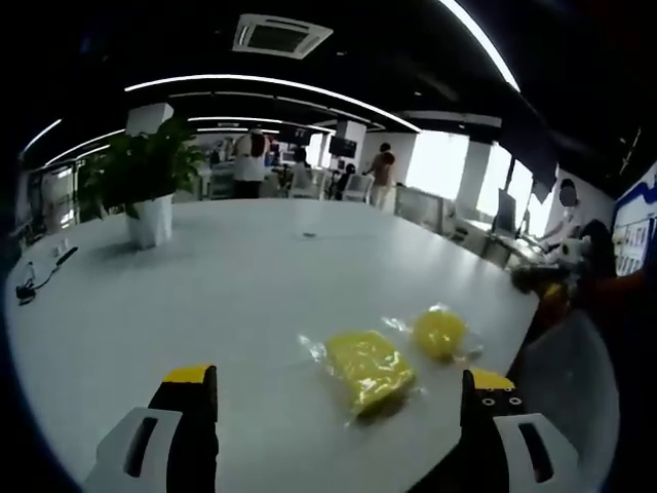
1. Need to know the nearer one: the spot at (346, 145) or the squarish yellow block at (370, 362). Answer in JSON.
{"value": "squarish yellow block at (370, 362)"}
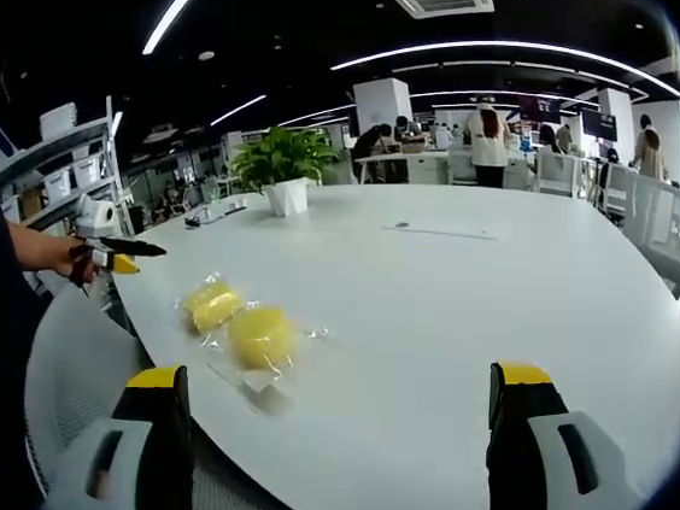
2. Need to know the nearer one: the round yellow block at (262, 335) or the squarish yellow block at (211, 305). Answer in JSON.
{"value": "round yellow block"}
